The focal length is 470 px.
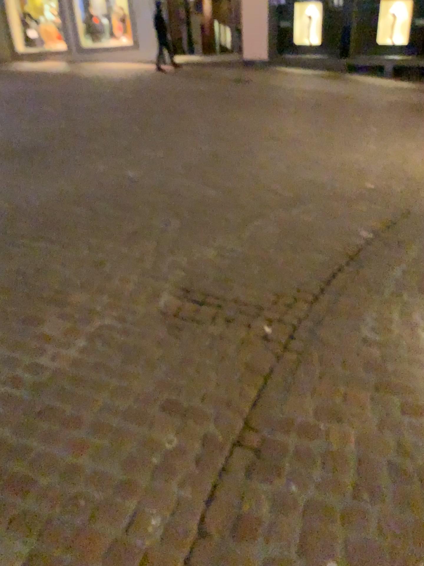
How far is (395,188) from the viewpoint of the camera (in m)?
4.69

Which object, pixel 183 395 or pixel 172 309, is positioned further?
pixel 172 309

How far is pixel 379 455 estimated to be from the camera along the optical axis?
1545mm

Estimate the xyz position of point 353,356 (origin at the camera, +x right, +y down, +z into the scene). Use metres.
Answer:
(0.63, 0.35, 2.08)

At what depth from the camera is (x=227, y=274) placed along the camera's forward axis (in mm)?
2842

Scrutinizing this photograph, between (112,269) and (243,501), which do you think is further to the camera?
(112,269)

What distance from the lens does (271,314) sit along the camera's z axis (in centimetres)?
244

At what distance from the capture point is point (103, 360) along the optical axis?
203cm

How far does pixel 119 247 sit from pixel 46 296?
74cm

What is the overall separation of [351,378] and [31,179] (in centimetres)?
369

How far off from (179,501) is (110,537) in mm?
217

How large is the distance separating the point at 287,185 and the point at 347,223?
0.99 meters

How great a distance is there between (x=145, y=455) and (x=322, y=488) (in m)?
0.57

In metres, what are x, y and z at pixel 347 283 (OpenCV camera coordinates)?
(0.80, 0.04, 2.78)

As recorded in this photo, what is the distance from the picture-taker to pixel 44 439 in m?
1.61

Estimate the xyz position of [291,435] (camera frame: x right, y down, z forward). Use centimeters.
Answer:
(28, 55, 165)

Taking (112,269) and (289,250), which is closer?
(112,269)

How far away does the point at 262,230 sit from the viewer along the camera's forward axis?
3.53m

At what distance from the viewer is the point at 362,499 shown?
4.59 feet

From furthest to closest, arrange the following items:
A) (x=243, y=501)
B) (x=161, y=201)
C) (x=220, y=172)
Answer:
1. (x=220, y=172)
2. (x=161, y=201)
3. (x=243, y=501)

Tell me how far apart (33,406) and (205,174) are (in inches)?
135

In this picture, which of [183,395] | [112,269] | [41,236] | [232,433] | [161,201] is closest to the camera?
[232,433]

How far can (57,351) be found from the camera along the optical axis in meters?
2.07
